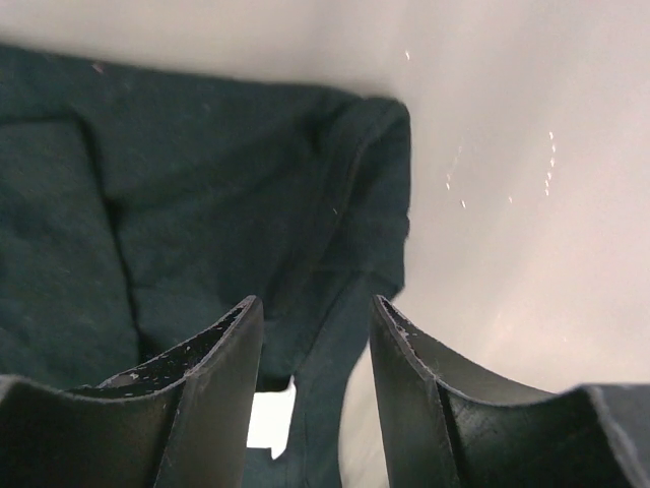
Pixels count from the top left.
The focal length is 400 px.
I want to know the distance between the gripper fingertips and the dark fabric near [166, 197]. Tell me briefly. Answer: 2.6 inches from the fingertips.
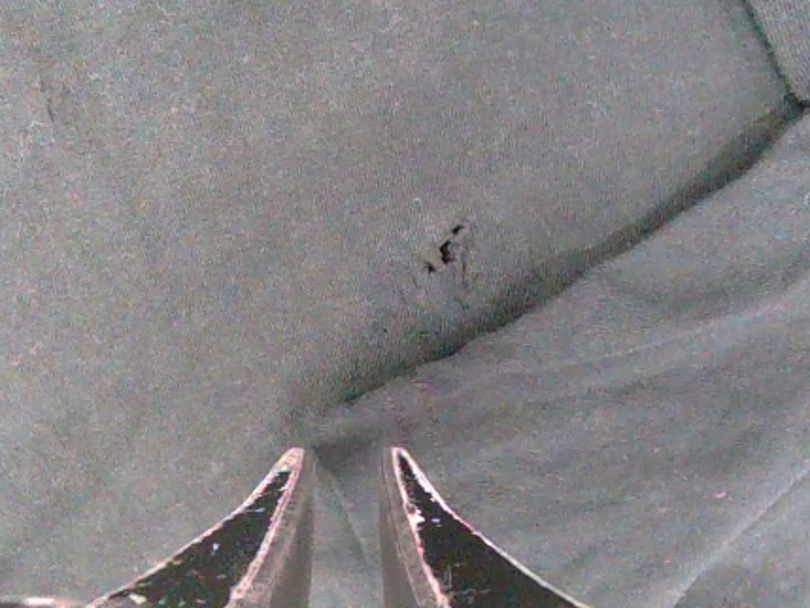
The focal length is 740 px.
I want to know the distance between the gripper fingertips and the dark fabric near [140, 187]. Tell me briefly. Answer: 2.6 inches from the fingertips.
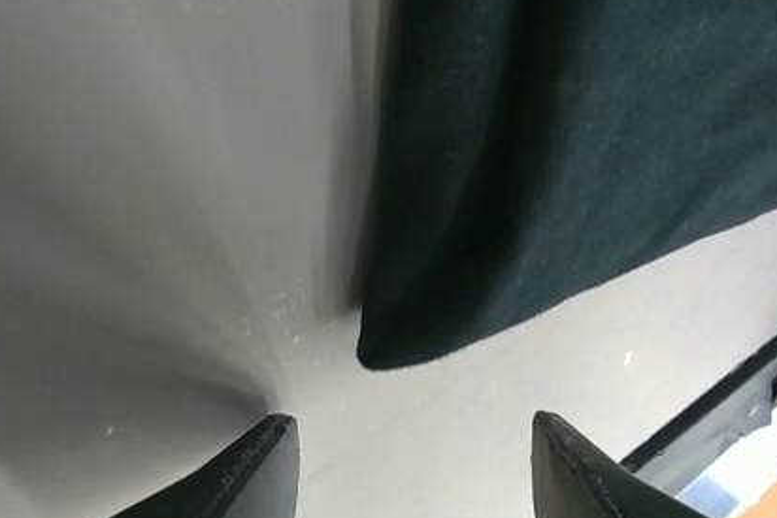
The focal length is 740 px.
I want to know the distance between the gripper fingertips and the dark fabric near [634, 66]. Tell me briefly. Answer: 3.1 inches from the fingertips.
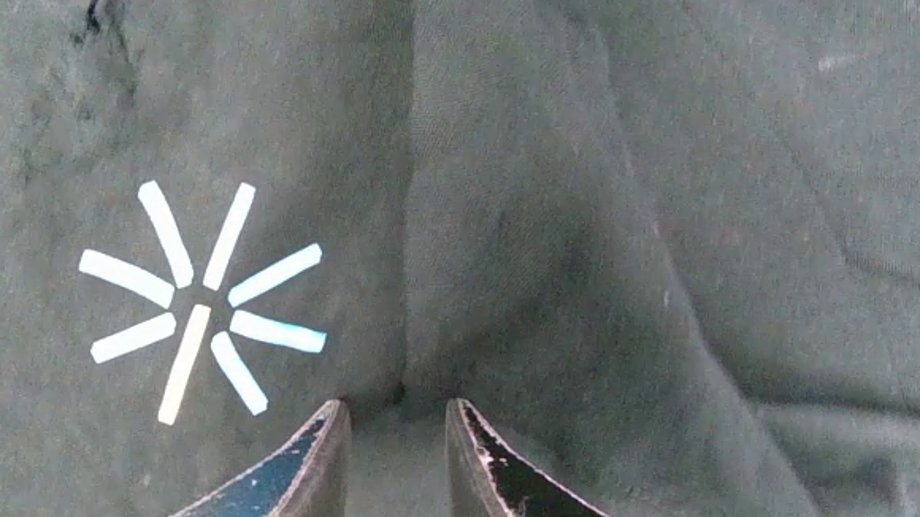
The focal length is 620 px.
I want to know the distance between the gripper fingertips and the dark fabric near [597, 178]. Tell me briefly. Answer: 2.7 inches from the fingertips.
